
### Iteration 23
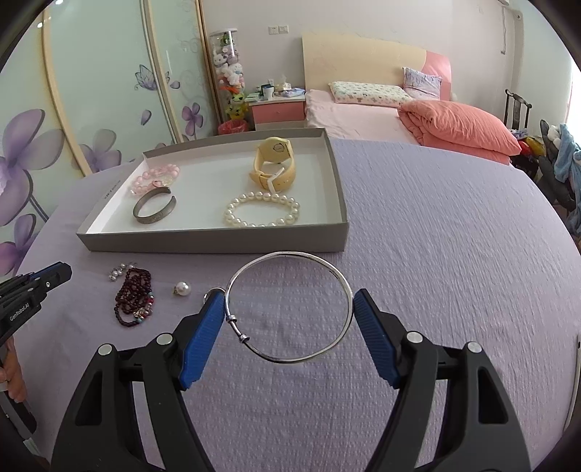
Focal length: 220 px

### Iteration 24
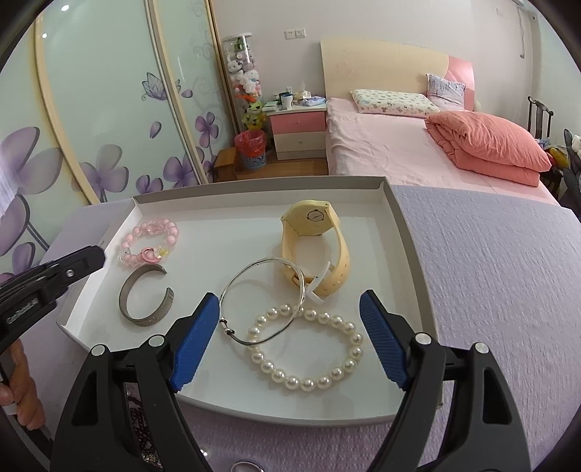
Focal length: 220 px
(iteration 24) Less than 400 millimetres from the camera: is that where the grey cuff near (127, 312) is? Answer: yes
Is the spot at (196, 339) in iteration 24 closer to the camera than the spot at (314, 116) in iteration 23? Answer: yes
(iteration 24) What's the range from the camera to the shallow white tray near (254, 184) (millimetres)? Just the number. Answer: 236
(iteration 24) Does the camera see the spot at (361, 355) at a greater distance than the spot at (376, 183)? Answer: no
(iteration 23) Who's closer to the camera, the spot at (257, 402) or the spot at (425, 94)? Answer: spot at (257, 402)
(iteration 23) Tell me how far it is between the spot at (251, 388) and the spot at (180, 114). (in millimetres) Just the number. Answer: 1720
